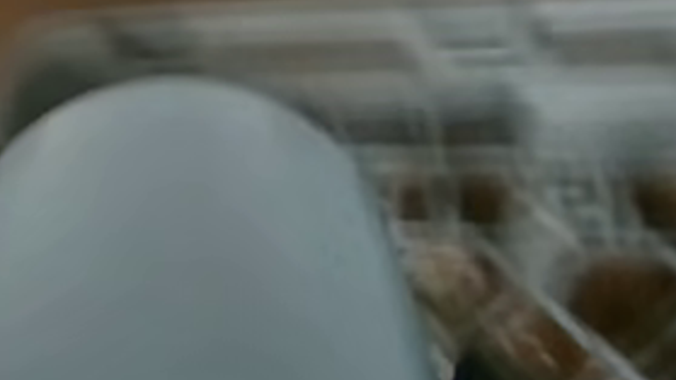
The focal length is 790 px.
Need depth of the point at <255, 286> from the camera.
3.2 in
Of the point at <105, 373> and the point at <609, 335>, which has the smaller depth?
the point at <105, 373>
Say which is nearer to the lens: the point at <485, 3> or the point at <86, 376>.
the point at <86, 376>
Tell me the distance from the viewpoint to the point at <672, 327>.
10.9 in
